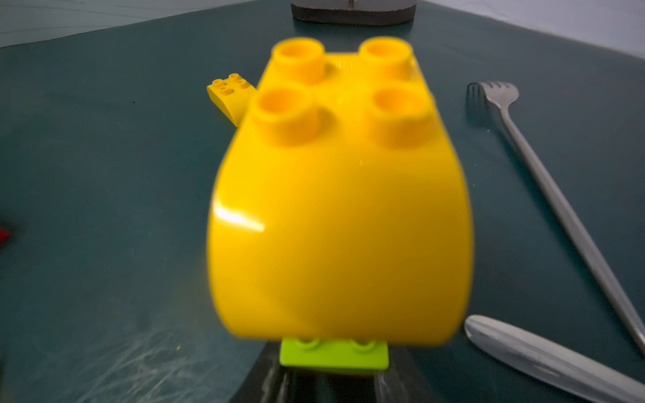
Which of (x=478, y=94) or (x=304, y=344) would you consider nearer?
(x=304, y=344)

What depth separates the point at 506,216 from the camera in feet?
0.46

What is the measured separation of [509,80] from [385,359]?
11.89 inches

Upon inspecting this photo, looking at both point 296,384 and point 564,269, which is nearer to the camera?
point 296,384

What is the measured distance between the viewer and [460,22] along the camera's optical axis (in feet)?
1.20

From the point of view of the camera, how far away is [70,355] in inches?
3.93

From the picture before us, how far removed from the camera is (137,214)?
146mm

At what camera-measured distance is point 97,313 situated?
110 millimetres

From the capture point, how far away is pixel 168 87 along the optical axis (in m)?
0.26

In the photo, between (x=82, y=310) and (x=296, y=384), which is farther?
(x=82, y=310)

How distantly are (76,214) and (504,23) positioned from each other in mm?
566

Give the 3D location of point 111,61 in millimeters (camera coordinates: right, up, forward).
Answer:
(-292, 172, 305)

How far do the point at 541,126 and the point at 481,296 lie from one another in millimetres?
170

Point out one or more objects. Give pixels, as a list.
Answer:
- yellow brick [342,209]
- lime green brick [333,354]

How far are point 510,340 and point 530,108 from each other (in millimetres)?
208

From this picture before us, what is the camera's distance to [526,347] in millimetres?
95

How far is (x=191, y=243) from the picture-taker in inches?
5.21

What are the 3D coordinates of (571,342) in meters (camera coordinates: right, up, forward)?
(0.107, -0.059, 0.099)
